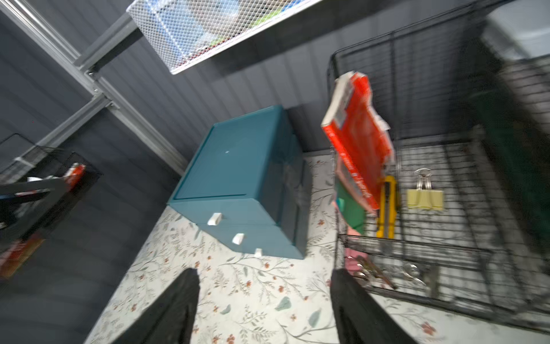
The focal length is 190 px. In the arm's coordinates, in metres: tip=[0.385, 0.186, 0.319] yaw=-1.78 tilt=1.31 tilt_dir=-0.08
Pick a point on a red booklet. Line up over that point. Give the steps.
Red booklet: at (357, 139)
Where the gripper would land: below the picture
Offset right in the picture ≈ 0.098 m
Offset up in the picture ≈ 0.235 m
Picture right, in the arm's axes = (cos(yaw), sin(yaw)) = (cos(-1.78), sin(-1.78)) = (-0.208, -0.978)
Picture up, in the arm's axes = (-sin(yaw), cos(yaw)) = (0.978, -0.208)
Move = offset right · picture right + offset up · picture up = 0.098 · (-0.208, -0.978) + 0.235 · (0.978, -0.208) = (0.209, -0.145) m
New position = tip + move = (0.385, 0.186) + (0.209, -0.145) = (0.594, 0.041) m
Distance to move = √(0.209² + (-0.145)²) = 0.254 m
Lined up to begin with (within 0.02 m)? 0.254 ≥ 0.02, so no
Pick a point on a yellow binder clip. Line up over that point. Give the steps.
Yellow binder clip: at (425, 199)
Where the gripper would land: below the picture
Offset right in the picture ≈ 0.193 m
Offset up in the picture ≈ 0.202 m
Picture right, in the arm's axes = (cos(yaw), sin(yaw)) = (cos(-1.78), sin(-1.78)) = (-0.208, -0.978)
Picture up, in the arm's axes = (-sin(yaw), cos(yaw)) = (0.978, -0.208)
Move = offset right · picture right + offset up · picture up = 0.193 · (-0.208, -0.978) + 0.202 · (0.978, -0.208) = (0.157, -0.231) m
New position = tip + move = (0.385, 0.186) + (0.157, -0.231) = (0.542, -0.045) m
Distance to move = √(0.157² + (-0.231)²) = 0.279 m
Lined up to begin with (within 0.02 m)? 0.279 ≥ 0.02, so no
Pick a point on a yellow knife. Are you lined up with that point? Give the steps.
Yellow knife: at (387, 205)
Where the gripper would land: below the picture
Offset right in the picture ≈ 0.125 m
Offset up in the picture ≈ 0.199 m
Picture right, in the arm's axes = (cos(yaw), sin(yaw)) = (cos(-1.78), sin(-1.78)) = (-0.208, -0.978)
Picture up, in the arm's axes = (-sin(yaw), cos(yaw)) = (0.978, -0.208)
Move = offset right · picture right + offset up · picture up = 0.125 · (-0.208, -0.978) + 0.199 · (0.978, -0.208) = (0.169, -0.164) m
New position = tip + move = (0.385, 0.186) + (0.169, -0.164) = (0.554, 0.022) m
Distance to move = √(0.169² + (-0.164)²) = 0.235 m
Lined up (within 0.02 m)? 0.235 ≥ 0.02, so no
